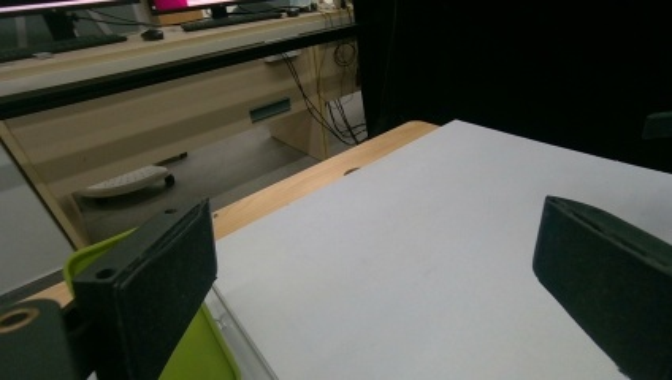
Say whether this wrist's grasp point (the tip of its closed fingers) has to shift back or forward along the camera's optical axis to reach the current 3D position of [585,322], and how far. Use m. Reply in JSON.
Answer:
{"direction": "back", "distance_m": 0.038}

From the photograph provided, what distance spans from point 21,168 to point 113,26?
0.941 m

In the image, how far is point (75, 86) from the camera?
85.7 cm

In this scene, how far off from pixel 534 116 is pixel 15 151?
1602 millimetres

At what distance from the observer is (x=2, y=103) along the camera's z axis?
2.543 feet

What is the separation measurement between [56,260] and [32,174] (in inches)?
12.79

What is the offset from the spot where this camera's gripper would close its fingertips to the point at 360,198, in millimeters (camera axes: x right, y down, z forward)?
(23, 5, 367)

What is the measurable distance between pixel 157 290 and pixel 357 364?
25.0cm

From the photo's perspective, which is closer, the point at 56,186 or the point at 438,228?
the point at 438,228

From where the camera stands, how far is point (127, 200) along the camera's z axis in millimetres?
1738

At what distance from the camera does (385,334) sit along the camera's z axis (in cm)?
29.8

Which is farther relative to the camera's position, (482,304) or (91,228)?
(91,228)

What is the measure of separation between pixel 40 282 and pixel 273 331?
1347mm

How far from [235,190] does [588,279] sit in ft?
5.709

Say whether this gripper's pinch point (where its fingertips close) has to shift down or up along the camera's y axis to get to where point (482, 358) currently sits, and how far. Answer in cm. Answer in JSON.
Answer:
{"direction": "down", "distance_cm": 12.7}

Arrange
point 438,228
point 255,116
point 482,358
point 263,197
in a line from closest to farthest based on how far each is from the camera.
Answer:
point 482,358 < point 438,228 < point 263,197 < point 255,116

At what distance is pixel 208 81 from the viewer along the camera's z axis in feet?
4.398

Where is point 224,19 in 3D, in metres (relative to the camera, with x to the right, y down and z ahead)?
(-0.511, -0.770, 1.548)

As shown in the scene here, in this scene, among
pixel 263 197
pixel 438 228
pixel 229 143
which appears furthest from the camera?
pixel 229 143

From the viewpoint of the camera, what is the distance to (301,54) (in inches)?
60.24

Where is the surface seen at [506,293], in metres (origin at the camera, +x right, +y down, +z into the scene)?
(0.160, 0.099, 0.323)

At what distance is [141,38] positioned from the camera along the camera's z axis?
4.308ft

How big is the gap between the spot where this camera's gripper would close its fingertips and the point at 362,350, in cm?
21.7

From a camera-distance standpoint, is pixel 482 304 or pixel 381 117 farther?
pixel 381 117

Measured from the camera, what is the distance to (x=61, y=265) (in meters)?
1.237

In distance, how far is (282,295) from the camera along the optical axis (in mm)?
348

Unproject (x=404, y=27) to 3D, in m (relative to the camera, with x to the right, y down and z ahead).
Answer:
(0.261, -0.623, 1.315)
